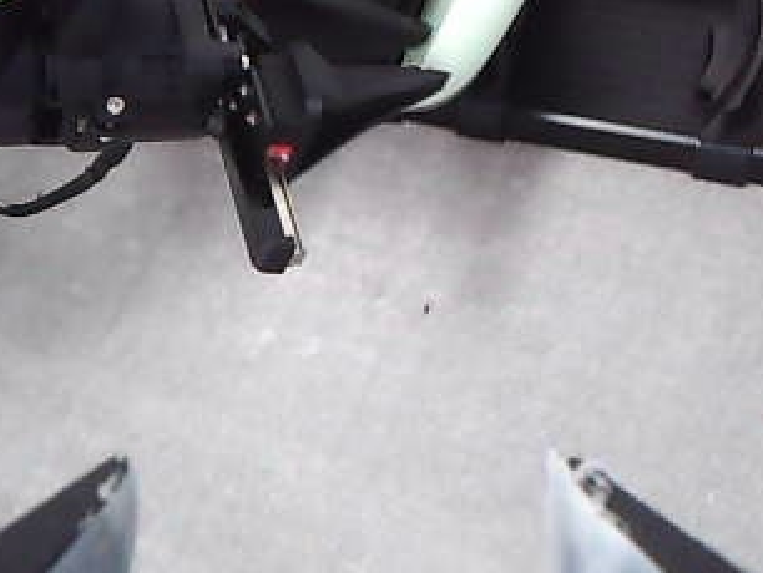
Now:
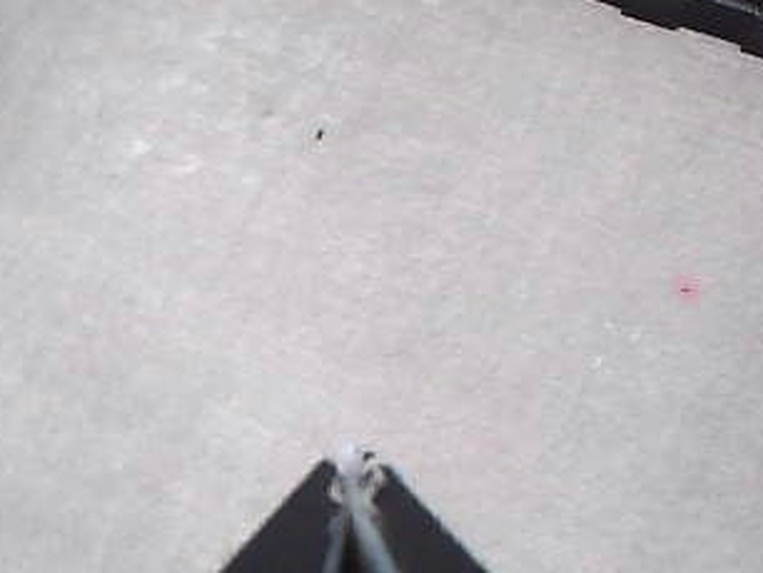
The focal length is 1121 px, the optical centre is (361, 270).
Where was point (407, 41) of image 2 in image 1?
[498, 220]
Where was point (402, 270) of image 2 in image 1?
[514, 425]
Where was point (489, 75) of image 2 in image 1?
[577, 243]
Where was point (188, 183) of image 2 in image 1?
[312, 362]
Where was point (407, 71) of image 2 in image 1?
[501, 246]
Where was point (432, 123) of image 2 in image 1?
[528, 290]
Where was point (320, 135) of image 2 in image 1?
[427, 310]
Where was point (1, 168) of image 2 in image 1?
[147, 364]
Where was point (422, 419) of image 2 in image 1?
[547, 564]
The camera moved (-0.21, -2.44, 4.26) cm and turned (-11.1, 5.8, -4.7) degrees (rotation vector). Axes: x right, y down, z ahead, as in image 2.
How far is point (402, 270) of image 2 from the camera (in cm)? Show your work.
In image 1: (514, 425)
Lens distortion: small
Without the rotation = (514, 425) rotated by (11.1, -5.8, 4.7) degrees = (394, 214)
Shift in y = 214 - 270 = -56 px
Pixels from centre = 214 - 270 = -56 px
Depth = (focal length × move down - pixels from centre × move ahead) / shift = (1121 × (-2.44) - (-56) × 4.26) / (-56) = (-2735.24 - (-238.56)) / (-56) = -2496.68 / (-56) = 44.6 cm
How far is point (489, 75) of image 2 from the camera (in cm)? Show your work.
In image 1: (577, 243)
Lens distortion: small
Without the rotation = (577, 243) rotated by (11.1, -5.8, 4.7) degrees = (475, 37)
Shift in y = 37 - 75 = -38 px
Pixels from centre = 37 - 270 = -233 px
Depth = (focal length × move down - pixels from centre × move ahead) / shift = (1121 × (-2.44) - (-233) × 4.26) / (-38) = (-2735.24 - (-992.58)) / (-38) = -1742.66 / (-38) = 45.9 cm
